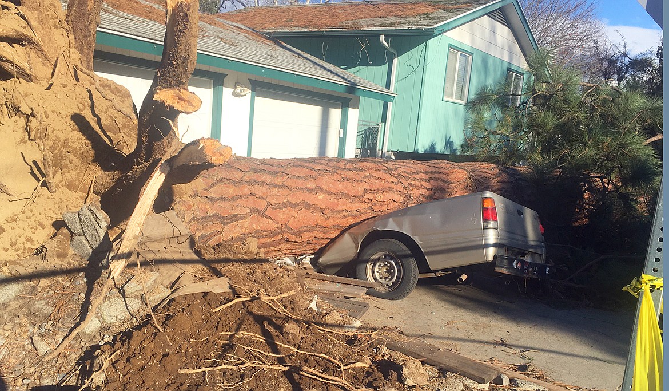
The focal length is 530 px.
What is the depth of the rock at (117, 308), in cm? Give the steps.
Edges: (99, 315), (140, 301)
Actual size ≈ 35.4 cm
Size in pixels = √((140 - 99)² + (315 - 301)²) = 43 px
Distance = focal length × actual size / size in pixels = 530 × 35.4 / 43 = 436.3 cm
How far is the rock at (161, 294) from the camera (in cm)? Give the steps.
Edges: (150, 304), (168, 288)
Actual size ≈ 20.4 cm
Size in pixels = √((168 - 150)² + (304 - 288)²) = 24 px
Distance = focal length × actual size / size in pixels = 530 × 20.4 / 24 = 450.5 cm
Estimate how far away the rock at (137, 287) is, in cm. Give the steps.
Edges: (123, 292), (159, 274)
Actual size ≈ 33.5 cm
Size in pixels = √((159 - 123)² + (292 - 274)²) = 40 px
Distance = focal length × actual size / size in pixels = 530 × 33.5 / 40 = 443.9 cm
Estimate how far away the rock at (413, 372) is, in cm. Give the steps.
Edges: (401, 376), (429, 376)
Actual size ≈ 21.1 cm
Size in pixels = 429 - 401 = 28 px
Distance = focal length × actual size / size in pixels = 530 × 21.1 / 28 = 399.4 cm
